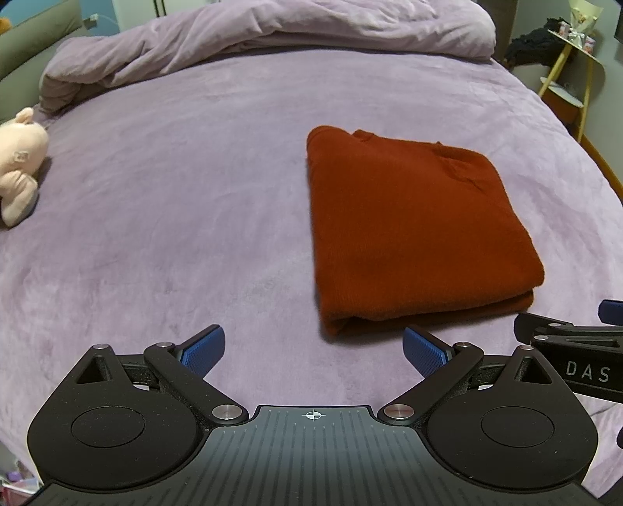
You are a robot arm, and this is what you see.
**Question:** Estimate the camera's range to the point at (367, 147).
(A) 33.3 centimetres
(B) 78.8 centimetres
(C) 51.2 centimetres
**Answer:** A

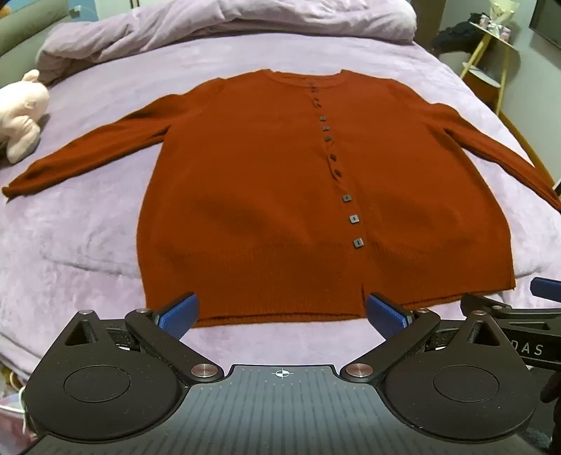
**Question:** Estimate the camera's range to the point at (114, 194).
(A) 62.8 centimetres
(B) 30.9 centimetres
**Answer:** B

